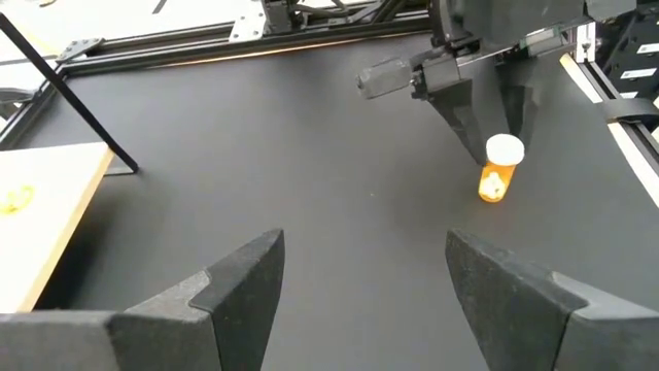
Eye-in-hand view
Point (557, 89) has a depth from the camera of 14.5 inches.
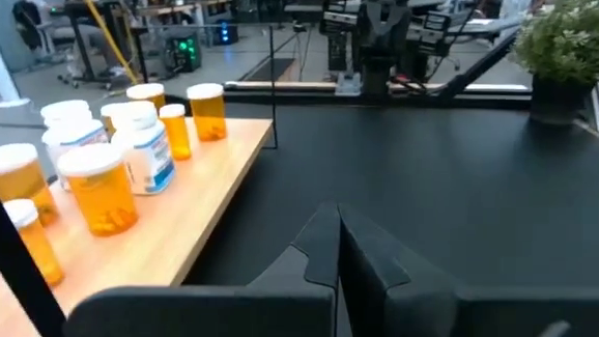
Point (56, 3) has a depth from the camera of 158.2 inches.
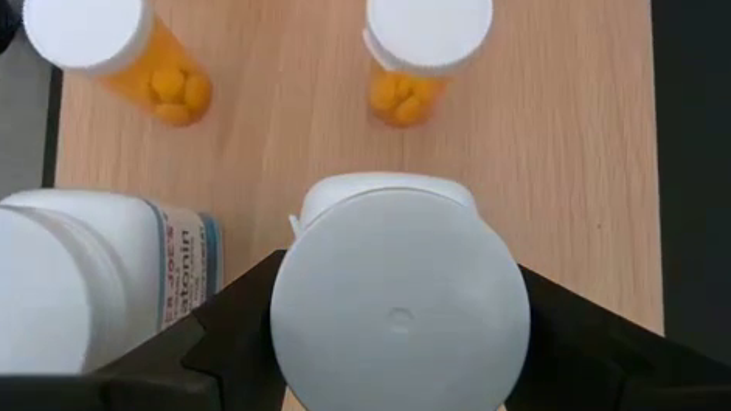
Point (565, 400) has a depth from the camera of 2.8 inches.
